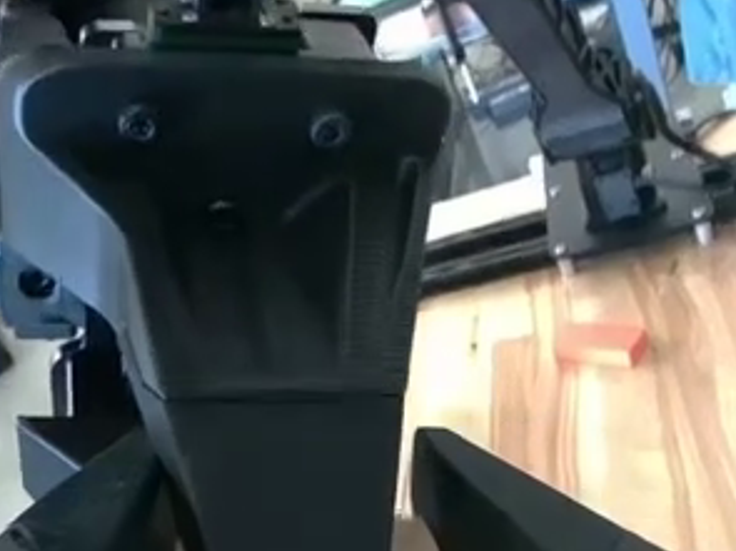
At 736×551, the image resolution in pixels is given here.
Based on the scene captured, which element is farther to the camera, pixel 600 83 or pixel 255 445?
pixel 600 83

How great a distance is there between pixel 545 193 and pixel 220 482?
0.822 m

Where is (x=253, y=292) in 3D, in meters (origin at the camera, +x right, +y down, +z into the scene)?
(-0.014, 0.002, 0.098)

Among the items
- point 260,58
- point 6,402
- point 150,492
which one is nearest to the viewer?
point 150,492

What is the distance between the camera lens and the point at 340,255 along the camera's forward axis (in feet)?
0.344

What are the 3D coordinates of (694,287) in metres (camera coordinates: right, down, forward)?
(0.246, 0.011, 0.671)

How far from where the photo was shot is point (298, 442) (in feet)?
0.287

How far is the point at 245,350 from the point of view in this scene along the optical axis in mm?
92

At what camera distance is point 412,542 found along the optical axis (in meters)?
0.099

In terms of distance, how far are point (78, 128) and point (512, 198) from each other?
821 mm

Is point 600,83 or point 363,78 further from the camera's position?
point 600,83

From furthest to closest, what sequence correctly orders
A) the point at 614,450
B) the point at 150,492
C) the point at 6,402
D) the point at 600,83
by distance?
the point at 6,402 → the point at 600,83 → the point at 614,450 → the point at 150,492

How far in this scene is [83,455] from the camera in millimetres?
132

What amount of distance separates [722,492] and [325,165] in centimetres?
46.8

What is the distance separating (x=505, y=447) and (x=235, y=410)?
1.754 ft

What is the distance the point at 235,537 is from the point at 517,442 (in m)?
0.539

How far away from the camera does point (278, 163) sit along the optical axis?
10.6cm

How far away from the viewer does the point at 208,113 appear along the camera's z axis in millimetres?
101

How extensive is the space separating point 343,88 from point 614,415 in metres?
0.525

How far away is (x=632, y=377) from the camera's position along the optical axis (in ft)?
2.007

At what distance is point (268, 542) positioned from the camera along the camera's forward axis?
8.2 cm

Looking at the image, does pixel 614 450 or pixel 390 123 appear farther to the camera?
pixel 614 450

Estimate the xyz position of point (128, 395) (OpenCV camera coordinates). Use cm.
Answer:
(-4.6, 2.3, 15.0)
